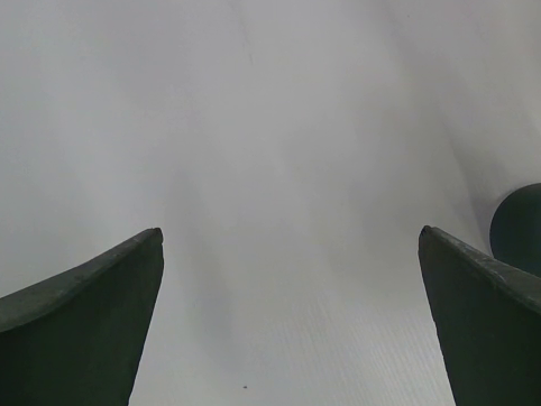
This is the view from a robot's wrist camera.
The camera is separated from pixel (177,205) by 37.5 centimetres.
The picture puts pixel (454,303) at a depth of 11.6 centimetres.
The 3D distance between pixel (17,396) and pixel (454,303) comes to 10.0 centimetres.
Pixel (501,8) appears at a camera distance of 37.3 centimetres.
